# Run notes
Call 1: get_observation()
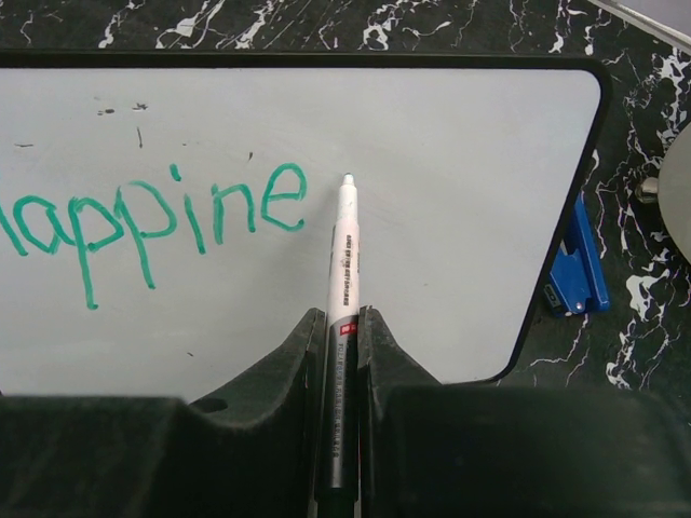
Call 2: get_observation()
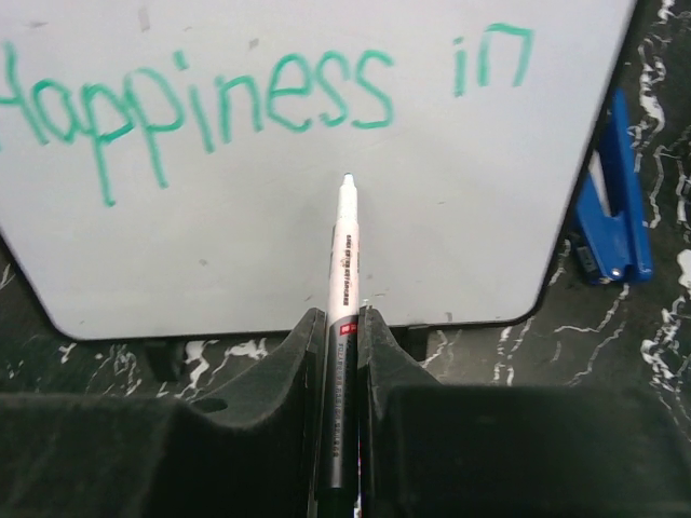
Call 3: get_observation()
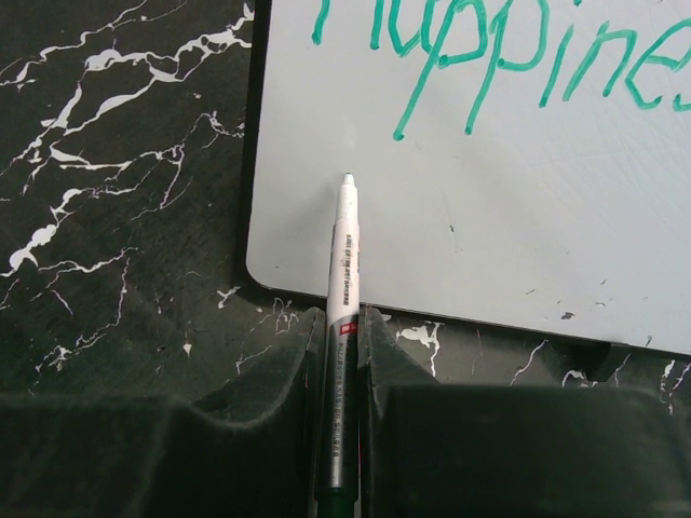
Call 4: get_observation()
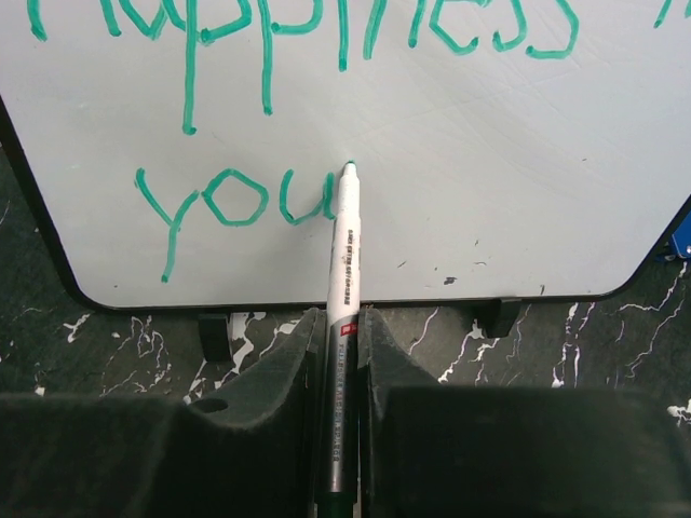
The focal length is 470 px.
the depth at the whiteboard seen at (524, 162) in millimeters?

195 mm

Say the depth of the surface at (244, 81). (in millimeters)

160 mm

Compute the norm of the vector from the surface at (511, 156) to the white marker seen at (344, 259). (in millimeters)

90 mm

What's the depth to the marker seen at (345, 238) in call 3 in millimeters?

162 mm

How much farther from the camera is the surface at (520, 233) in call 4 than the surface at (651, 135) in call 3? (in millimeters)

34 mm

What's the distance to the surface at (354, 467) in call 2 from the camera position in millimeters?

107 mm

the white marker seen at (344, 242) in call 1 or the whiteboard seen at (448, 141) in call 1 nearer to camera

the white marker

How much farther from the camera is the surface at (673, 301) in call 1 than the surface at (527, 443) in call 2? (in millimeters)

360 mm

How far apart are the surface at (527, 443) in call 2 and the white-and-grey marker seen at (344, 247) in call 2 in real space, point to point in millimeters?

130 mm

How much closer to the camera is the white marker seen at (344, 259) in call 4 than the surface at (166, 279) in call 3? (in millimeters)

107 mm

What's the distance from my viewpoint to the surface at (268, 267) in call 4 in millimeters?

221 mm

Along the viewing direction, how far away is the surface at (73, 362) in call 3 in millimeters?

244 mm

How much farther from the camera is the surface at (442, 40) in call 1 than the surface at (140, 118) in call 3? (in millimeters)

150 mm

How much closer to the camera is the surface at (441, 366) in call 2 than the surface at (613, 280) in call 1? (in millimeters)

68 mm

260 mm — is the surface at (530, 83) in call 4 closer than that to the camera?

yes

